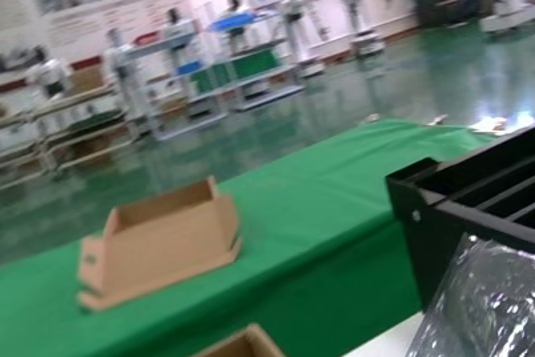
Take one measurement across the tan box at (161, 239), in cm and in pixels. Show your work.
Physical size ≈ 29.8 cm
Endpoints: (79, 270), (236, 212)
Size in the image = √((236 - 79)² + (270 - 212)²) = 167 px
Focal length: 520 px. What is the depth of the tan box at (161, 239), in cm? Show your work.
Distance from the camera = focal length · physical size / size in the image = 520 · 29.8 / 167 = 92.8 cm
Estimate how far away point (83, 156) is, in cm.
677.3
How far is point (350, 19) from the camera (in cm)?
813.0
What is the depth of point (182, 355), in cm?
78.6
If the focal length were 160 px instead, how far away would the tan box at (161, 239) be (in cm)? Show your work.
Distance from the camera = focal length · physical size / size in the image = 160 · 29.8 / 167 = 28.6 cm
